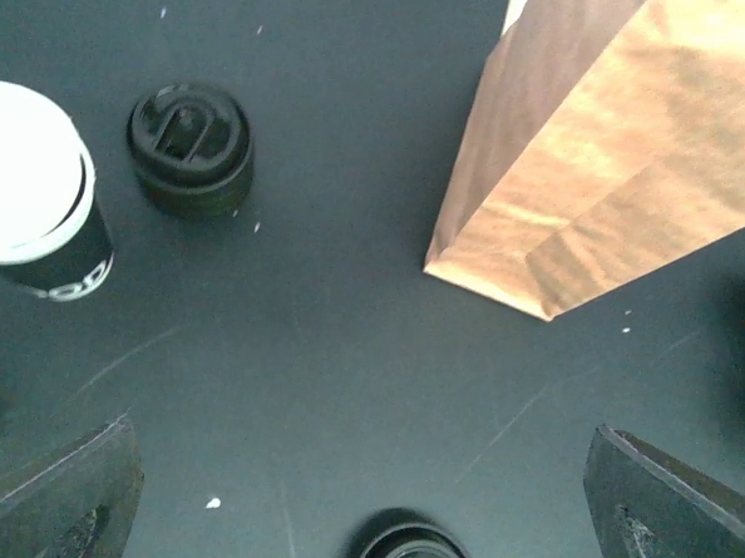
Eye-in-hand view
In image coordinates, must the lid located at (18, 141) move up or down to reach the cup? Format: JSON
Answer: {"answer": "down"}
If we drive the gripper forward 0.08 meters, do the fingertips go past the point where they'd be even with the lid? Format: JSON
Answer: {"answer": false}
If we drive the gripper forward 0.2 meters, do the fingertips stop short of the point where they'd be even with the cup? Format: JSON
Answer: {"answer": false}
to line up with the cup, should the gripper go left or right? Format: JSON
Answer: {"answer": "left"}
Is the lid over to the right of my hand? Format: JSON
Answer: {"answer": false}
